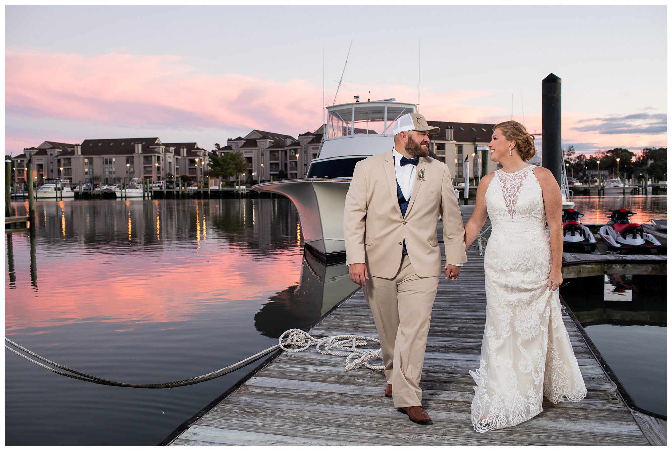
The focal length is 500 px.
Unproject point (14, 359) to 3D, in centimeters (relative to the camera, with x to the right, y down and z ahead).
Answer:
(-438, 182, 684)

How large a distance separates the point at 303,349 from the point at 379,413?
4.98ft

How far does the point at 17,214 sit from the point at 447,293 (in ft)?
154

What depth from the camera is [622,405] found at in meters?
3.33

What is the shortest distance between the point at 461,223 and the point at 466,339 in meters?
2.12

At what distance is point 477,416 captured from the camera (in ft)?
10.0

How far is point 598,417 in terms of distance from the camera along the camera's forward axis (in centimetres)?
316

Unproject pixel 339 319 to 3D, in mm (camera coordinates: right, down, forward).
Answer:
(38, 1119, 5969)

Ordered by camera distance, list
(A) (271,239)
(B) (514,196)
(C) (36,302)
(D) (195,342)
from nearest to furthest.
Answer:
(B) (514,196)
(D) (195,342)
(C) (36,302)
(A) (271,239)

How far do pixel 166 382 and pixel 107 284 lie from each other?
693 centimetres

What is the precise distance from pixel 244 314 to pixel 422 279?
6660 mm

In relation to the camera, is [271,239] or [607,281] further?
[271,239]

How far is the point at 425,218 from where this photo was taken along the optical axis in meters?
3.25

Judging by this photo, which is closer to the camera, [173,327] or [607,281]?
[173,327]

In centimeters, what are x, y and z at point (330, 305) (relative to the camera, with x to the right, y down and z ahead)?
(-11, 167, 1052)

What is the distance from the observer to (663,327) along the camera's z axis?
29.9 ft

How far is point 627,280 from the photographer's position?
1342cm

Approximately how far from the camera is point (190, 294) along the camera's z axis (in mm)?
11008

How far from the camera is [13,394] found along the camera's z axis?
224 inches

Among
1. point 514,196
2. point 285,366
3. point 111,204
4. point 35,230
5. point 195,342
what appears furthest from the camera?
point 111,204

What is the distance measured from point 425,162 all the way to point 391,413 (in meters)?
1.65

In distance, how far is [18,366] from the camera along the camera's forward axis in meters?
6.55

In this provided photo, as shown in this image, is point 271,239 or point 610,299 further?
point 271,239
